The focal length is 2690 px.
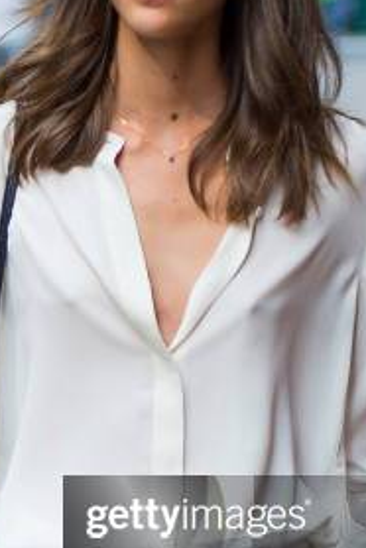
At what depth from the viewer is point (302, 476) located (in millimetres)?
3208

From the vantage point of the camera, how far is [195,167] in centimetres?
317

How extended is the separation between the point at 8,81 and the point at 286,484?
0.60 m

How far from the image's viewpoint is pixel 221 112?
10.7 feet

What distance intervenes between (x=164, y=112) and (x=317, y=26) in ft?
0.76

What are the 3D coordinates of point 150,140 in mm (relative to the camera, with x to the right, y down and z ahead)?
(-39, -160, 3215)

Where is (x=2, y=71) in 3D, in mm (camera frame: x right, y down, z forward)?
(-220, -247, 3286)

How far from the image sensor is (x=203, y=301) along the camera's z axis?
307cm

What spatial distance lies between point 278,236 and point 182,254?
0.38 ft

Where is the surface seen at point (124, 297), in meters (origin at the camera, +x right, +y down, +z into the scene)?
(-0.07, 0.03, 3.05)

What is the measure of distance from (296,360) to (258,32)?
40cm

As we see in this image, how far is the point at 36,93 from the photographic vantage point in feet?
10.5

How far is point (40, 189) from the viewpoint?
314 centimetres

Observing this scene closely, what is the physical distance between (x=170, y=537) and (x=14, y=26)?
735 mm

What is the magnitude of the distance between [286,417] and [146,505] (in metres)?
0.21

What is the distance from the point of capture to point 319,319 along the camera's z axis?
3208 millimetres

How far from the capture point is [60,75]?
3.23 m

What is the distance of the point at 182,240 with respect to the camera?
10.3 ft
